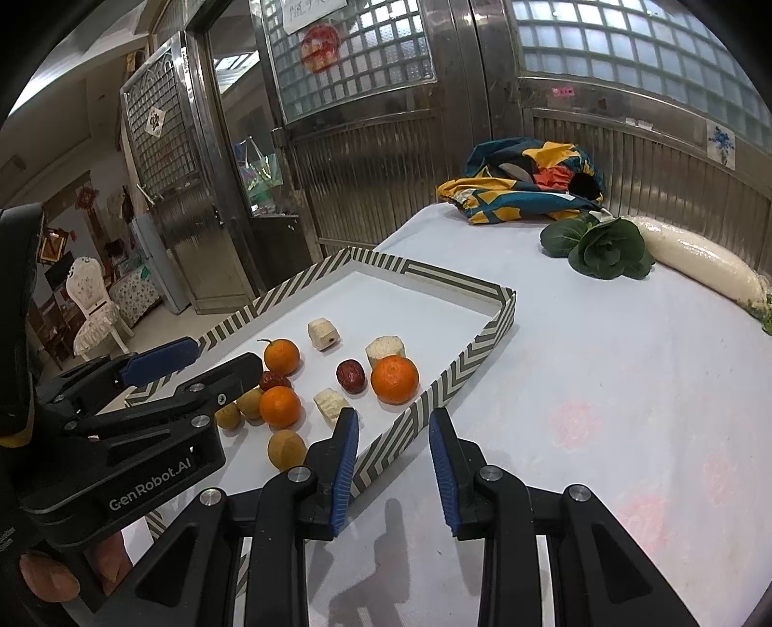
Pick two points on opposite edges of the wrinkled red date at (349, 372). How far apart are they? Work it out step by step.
True size ≈ 2.6 cm
Edges: (343, 361), (359, 392)
Size in the image = √((359 − 343)² + (392 − 361)²) = 35 px
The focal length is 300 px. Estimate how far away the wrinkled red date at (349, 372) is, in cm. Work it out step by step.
Depth = focal length × true size ÷ size in the image = 300 × 2.6 ÷ 35 = 22.3 cm
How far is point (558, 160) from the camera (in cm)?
41.2
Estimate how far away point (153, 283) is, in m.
2.416
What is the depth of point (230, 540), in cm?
6.0
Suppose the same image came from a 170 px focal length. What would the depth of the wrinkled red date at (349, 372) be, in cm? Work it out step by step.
Depth = focal length × true size ÷ size in the image = 170 × 2.6 ÷ 35 = 12.6 cm
